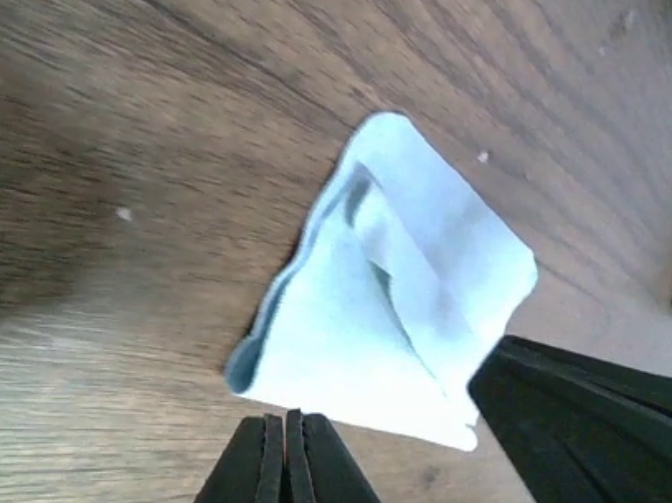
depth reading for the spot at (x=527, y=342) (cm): 16
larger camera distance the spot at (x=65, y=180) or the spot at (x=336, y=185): spot at (x=336, y=185)
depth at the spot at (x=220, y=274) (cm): 12
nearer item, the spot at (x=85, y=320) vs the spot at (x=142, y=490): spot at (x=85, y=320)
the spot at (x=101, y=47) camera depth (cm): 8
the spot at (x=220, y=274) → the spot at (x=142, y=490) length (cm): 5
